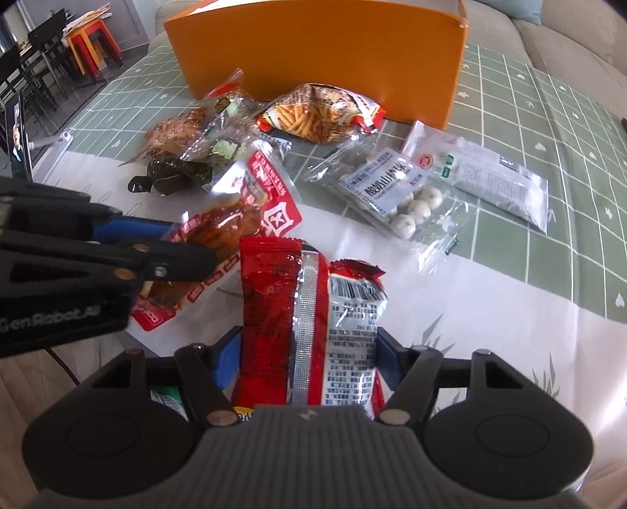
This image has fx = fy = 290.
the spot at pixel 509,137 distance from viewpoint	22.8 centimeters
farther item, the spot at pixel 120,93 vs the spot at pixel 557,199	the spot at pixel 120,93
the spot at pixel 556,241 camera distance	17.3 centimeters
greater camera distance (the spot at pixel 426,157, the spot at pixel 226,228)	the spot at pixel 426,157
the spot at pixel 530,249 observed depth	17.4 centimeters
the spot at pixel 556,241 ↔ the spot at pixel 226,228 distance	24.4 centimeters
